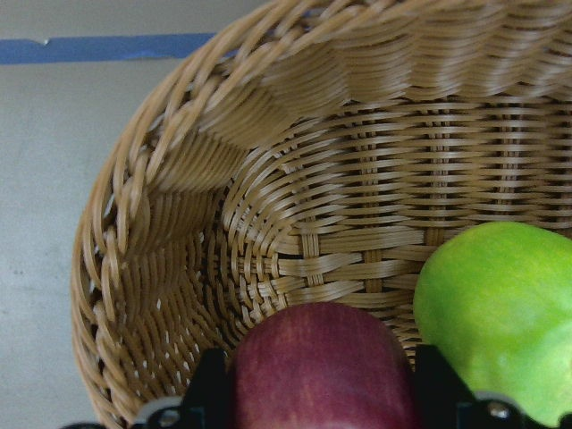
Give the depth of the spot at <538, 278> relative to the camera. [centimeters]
Estimated at 15.1cm.
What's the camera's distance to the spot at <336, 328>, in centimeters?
Close to 14.9cm.
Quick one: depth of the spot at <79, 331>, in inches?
Around 5.5in.
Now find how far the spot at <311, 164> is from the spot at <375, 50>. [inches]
Close to 2.5in.
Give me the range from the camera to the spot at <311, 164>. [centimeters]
19.1cm, roughly.
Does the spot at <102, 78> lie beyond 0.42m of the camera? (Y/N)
N
